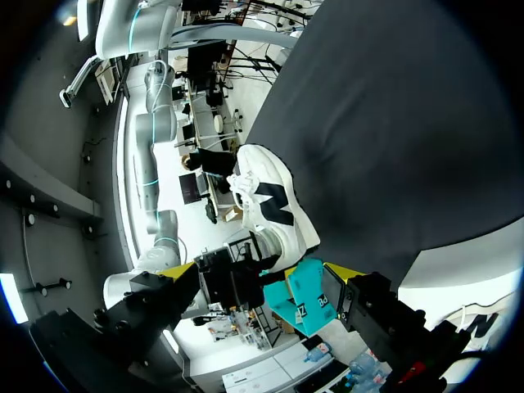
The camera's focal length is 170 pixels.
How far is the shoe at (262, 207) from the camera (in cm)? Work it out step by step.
Physical size ≈ 12.1 cm
Edges: (243, 216), (294, 193)
Size in the image = √((294 − 243)² + (216 − 193)²) = 56 px
Depth = focal length × physical size / size in the image = 170 × 12.1 / 56 = 36.7 cm
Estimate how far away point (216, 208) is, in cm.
282.3
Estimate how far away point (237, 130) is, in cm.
295.6
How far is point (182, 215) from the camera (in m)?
3.184
